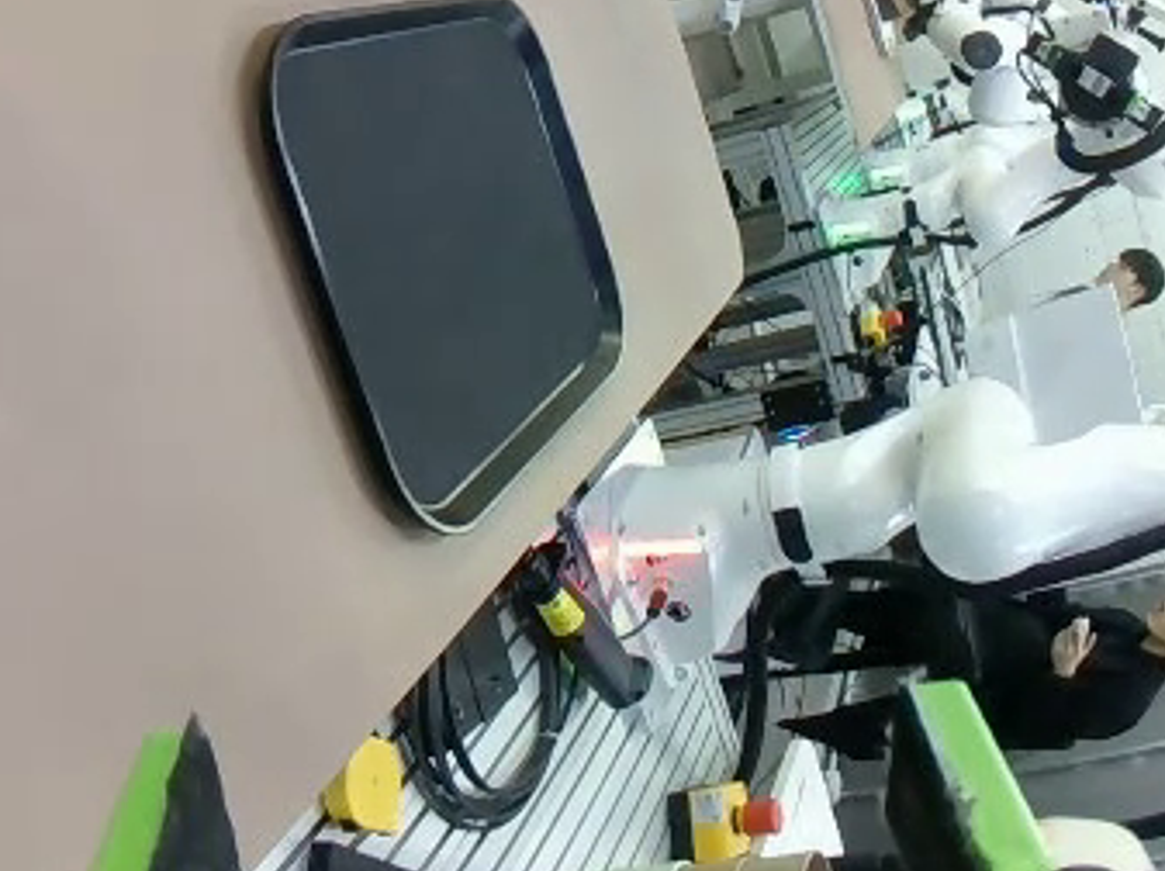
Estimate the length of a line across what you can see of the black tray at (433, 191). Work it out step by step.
Physical size ~ 26.1 cm
Edge pixels: (375, 10), (525, 463)
Apparent size = sqrt((525 - 375)**2 + (463 - 10)**2) = 477 px
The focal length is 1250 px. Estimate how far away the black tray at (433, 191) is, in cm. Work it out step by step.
Distance = focal length * physical size / apparent size = 1250 * 26.1 / 477 = 68.4 cm
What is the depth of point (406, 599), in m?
0.572
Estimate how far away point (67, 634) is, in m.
0.382
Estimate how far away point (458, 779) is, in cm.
83.2
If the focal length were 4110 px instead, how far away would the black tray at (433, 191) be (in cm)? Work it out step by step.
Distance = focal length * physical size / apparent size = 4110 * 26.1 / 477 = 224.9 cm
